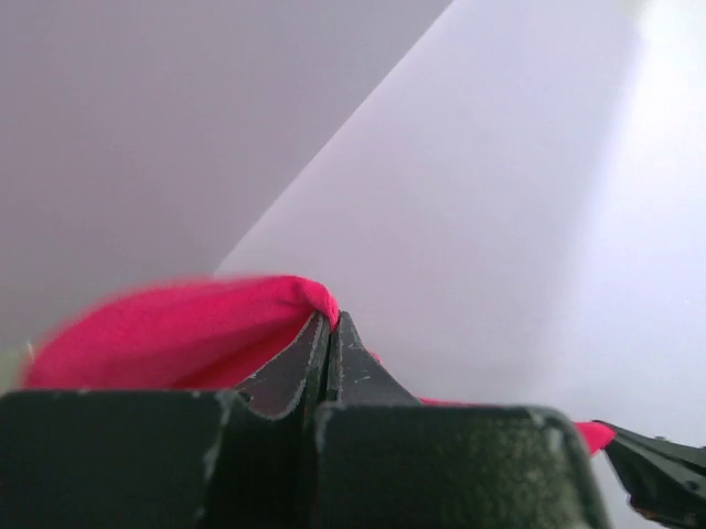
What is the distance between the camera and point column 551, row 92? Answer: around 26.0 in
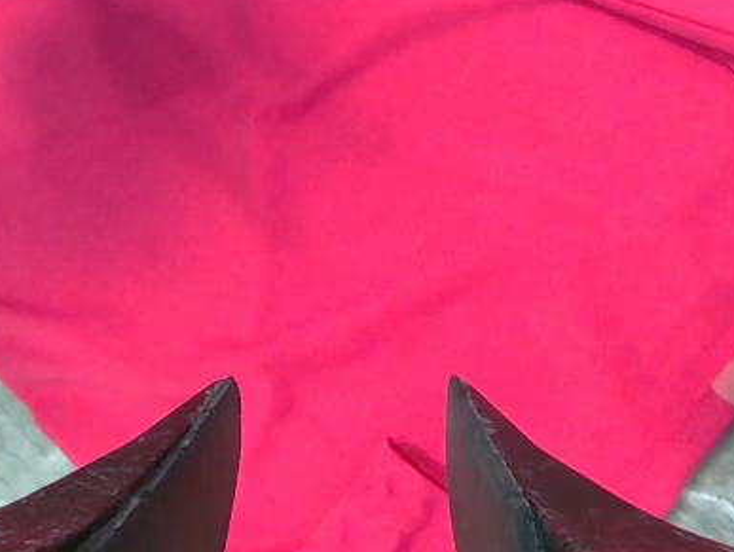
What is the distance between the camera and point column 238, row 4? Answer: around 13.4 in
